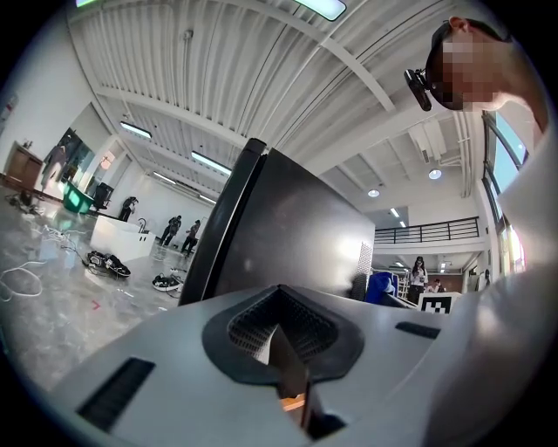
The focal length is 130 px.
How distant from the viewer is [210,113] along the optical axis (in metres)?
1.807

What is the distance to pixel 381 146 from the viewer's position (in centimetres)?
347.1

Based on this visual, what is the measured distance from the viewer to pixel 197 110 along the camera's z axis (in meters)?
1.741

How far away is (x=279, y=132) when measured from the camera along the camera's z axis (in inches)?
76.25

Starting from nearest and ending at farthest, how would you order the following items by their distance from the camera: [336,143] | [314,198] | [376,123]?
[314,198]
[376,123]
[336,143]

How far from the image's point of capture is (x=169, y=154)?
3142 mm

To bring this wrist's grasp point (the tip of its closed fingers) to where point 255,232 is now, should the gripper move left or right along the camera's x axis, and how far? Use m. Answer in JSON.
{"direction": "left", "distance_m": 0.037}

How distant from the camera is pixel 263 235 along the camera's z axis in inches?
7.16

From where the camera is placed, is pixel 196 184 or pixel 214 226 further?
pixel 196 184

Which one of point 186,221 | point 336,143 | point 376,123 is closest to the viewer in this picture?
point 376,123

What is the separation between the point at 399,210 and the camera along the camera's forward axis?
4.636m

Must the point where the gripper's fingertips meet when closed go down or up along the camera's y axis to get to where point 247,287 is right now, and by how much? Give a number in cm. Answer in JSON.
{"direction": "down", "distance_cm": 3.4}

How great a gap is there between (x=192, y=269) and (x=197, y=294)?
32mm

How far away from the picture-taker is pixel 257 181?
18.9cm

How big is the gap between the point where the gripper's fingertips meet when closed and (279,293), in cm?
1.3

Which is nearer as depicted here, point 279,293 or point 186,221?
point 279,293

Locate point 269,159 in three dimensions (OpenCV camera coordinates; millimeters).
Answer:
(-12, -101, 204)

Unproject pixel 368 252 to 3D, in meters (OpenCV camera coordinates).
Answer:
(0.237, 0.083, 0.299)

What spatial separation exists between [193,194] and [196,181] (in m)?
0.536

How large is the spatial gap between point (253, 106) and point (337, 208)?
2170 mm

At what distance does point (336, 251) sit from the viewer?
0.243m

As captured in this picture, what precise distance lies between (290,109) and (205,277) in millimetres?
2134

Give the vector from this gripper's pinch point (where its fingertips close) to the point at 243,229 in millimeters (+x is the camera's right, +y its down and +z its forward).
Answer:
(-52, -43, 61)

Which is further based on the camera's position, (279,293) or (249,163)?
(249,163)

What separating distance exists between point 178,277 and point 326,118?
3.552 meters

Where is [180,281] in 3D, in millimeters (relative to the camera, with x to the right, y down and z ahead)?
(-1697, 1069, 1904)

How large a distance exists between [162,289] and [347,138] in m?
3.493
